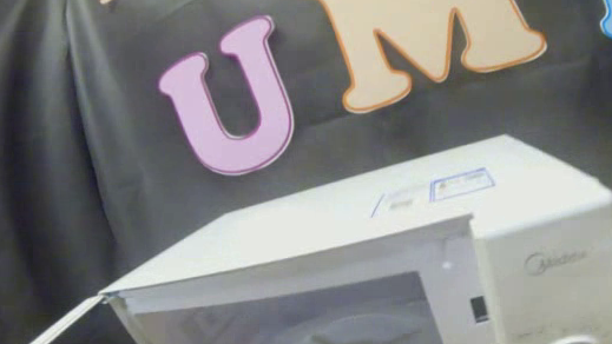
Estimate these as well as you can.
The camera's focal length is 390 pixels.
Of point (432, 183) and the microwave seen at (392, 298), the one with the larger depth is the microwave seen at (392, 298).
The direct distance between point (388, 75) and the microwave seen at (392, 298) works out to 39.6 centimeters.
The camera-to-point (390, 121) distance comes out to 60.9 centimeters.
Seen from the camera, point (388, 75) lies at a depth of 59.6 centimeters.
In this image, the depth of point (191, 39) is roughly 70.1 centimeters.
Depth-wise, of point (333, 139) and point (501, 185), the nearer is point (501, 185).
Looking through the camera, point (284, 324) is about 48.0 centimeters away.
